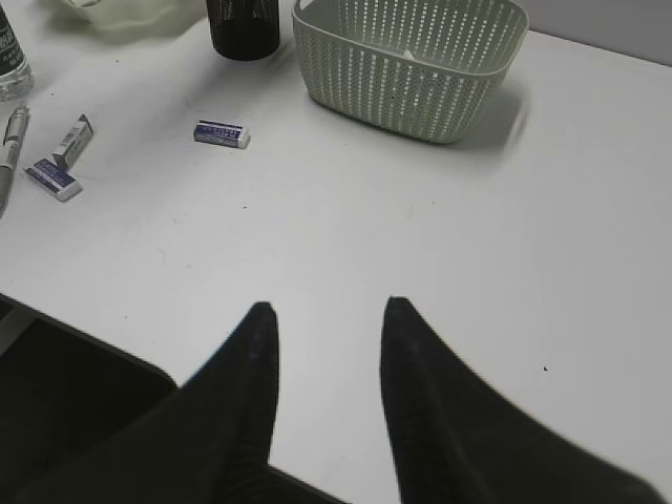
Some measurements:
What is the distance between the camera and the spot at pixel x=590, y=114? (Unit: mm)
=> 543 mm
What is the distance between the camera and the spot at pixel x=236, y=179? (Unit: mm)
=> 459 mm
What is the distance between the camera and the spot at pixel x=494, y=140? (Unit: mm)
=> 511 mm
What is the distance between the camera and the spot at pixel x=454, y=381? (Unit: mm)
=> 84 mm
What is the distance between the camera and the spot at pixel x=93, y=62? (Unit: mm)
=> 554 mm
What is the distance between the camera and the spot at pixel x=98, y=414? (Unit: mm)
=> 1024 mm
